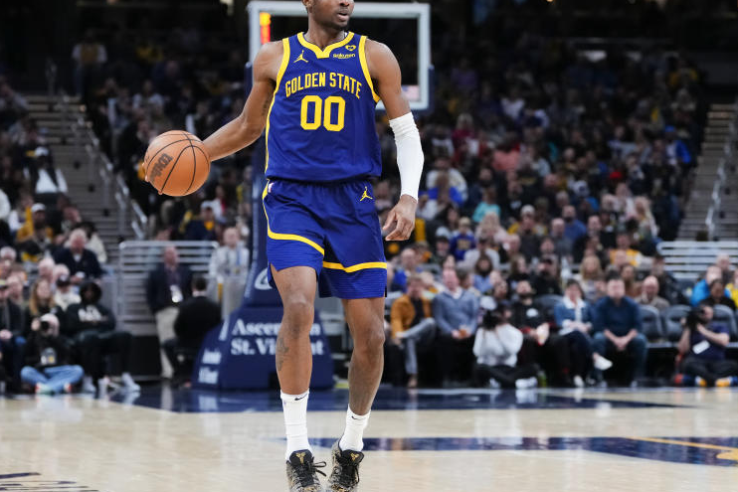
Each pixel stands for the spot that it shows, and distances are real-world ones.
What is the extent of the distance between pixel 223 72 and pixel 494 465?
694 inches

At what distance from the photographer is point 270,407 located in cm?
1163

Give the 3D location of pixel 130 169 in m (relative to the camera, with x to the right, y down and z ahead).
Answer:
(-3.48, -1.12, 20.55)

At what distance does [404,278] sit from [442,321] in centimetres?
78

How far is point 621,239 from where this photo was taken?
1819 cm

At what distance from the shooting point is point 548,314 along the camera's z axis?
52.6ft

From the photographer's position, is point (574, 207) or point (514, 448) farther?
point (574, 207)

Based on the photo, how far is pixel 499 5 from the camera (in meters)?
30.3

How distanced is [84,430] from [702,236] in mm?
12825

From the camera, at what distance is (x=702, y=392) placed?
14.0 metres

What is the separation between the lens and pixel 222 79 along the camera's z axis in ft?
77.4

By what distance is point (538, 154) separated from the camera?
71.8ft

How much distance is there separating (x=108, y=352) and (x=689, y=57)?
16.1m

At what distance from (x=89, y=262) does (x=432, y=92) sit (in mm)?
4488

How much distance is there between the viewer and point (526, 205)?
1967 cm

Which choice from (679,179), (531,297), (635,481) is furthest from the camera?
(679,179)

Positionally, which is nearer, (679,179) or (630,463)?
(630,463)

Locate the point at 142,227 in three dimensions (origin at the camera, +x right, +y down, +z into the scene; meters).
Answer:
(-3.23, -0.27, 20.08)

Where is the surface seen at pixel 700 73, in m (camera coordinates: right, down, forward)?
(6.13, -3.20, 26.29)

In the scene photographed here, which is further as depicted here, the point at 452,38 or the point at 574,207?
the point at 452,38

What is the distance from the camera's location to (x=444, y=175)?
64.5 ft

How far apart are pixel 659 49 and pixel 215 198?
1091 centimetres

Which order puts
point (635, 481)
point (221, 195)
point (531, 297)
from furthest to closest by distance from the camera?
point (221, 195) → point (531, 297) → point (635, 481)
